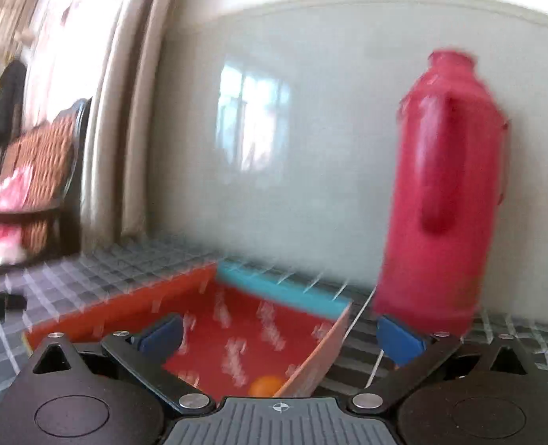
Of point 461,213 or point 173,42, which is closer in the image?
point 461,213

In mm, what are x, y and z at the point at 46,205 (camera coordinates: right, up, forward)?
(-620, 60, 633)

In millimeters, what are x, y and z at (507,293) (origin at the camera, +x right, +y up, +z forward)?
(379, -107, 361)

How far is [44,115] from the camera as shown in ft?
4.57

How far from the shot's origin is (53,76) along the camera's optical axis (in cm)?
135.6

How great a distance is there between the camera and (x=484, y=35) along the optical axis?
13.17 inches

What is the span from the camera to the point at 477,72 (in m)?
0.36

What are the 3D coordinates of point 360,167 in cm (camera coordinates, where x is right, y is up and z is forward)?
(14.5, 9.4, 47.9)

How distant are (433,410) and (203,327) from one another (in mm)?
285

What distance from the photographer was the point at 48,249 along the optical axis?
2.212ft

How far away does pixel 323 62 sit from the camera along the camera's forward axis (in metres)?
0.49

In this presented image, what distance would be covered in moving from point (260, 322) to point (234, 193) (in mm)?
345

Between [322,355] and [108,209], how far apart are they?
621 millimetres

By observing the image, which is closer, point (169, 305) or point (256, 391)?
point (256, 391)

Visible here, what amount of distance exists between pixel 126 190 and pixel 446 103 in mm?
658

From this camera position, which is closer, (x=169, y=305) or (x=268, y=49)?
(x=169, y=305)

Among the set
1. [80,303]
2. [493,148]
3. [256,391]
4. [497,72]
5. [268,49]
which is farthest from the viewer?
[268,49]

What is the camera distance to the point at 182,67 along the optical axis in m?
0.66

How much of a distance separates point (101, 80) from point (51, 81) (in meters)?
1.42

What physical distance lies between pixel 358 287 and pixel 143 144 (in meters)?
0.57

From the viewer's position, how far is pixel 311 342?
28.5cm

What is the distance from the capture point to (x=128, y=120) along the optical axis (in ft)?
2.04

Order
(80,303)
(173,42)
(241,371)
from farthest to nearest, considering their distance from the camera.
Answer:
1. (173,42)
2. (80,303)
3. (241,371)
